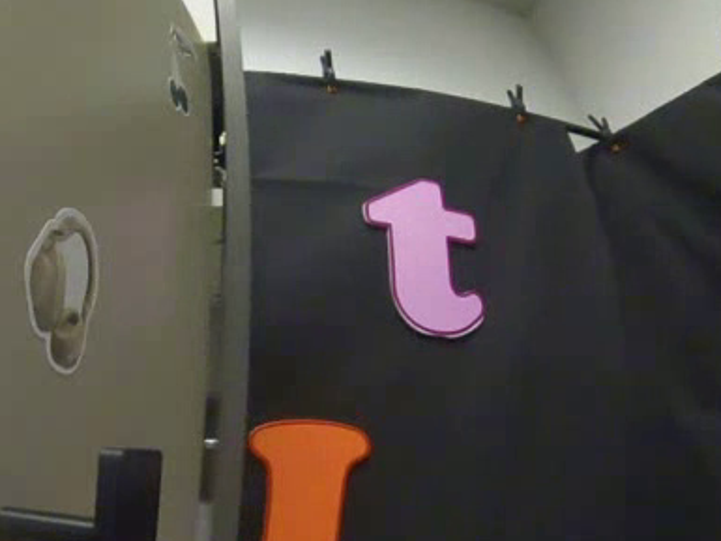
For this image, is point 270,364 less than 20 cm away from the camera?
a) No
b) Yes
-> a) No
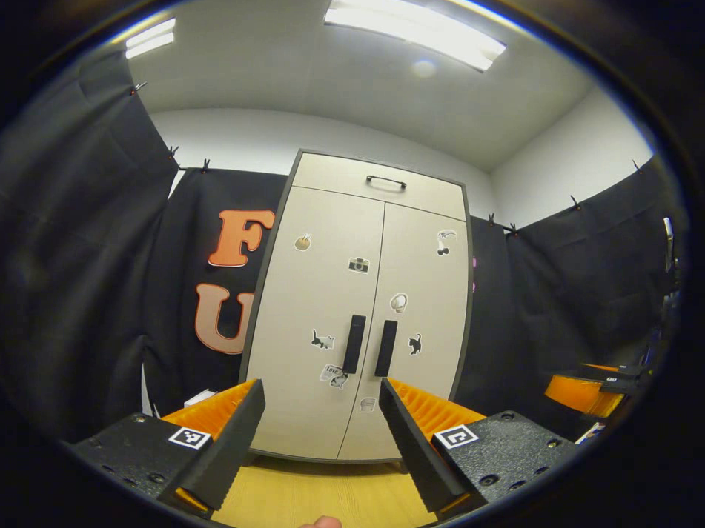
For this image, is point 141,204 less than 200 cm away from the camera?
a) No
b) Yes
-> b) Yes
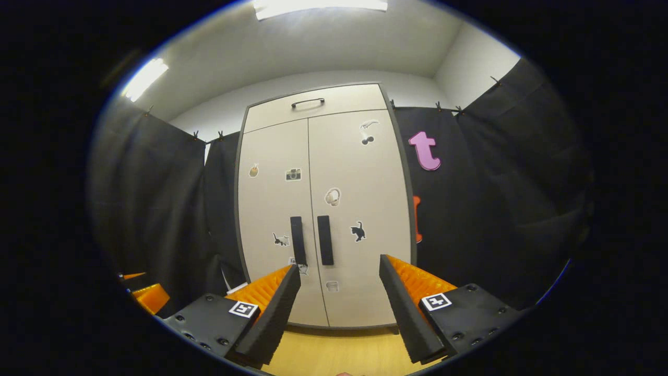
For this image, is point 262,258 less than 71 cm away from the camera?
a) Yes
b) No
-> a) Yes
